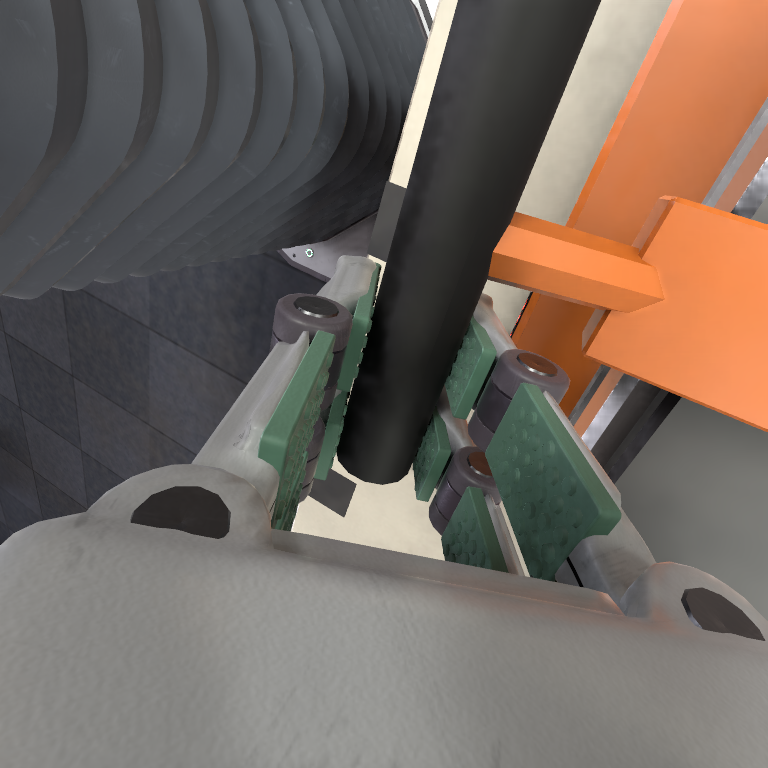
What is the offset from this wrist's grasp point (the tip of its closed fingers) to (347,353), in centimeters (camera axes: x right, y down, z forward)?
(-1.2, -0.2, -3.4)

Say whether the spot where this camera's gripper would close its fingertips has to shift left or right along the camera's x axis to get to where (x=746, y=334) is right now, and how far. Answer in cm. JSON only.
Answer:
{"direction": "right", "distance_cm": 7.7}

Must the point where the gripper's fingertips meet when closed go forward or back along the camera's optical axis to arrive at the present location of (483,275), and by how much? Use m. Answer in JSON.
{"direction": "back", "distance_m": 0.036}

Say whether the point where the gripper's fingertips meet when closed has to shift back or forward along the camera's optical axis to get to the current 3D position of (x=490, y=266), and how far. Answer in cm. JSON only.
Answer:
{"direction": "back", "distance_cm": 3.6}

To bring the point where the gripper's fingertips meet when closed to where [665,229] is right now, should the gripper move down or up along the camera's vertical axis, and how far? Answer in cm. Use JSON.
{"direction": "up", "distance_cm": 2.9}

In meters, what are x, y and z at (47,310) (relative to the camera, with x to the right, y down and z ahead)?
(-1.524, -0.333, 1.905)

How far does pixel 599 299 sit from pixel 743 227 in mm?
29

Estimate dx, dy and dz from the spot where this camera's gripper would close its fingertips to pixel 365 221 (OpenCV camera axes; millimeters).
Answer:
(-41, -324, 722)

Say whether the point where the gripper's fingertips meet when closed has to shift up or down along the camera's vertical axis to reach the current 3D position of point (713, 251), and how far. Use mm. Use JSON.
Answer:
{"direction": "up", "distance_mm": 24}

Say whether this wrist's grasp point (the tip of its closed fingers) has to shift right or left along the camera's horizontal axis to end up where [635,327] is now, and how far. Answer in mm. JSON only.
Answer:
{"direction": "right", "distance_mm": 58}

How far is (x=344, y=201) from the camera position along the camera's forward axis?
0.632 metres

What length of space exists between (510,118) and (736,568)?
0.152 m

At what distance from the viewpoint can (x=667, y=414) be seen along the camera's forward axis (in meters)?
0.125

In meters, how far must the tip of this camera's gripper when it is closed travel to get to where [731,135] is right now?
0.171

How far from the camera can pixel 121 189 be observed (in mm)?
308

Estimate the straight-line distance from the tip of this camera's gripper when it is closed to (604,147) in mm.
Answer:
153

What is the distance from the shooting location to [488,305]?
0.124 meters

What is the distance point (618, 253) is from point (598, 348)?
24 millimetres

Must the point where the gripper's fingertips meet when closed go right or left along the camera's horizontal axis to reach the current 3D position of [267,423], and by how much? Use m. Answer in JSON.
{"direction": "left", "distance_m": 0.018}

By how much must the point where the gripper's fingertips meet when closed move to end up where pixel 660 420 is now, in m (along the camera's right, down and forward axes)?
(0.080, 0.016, -0.002)
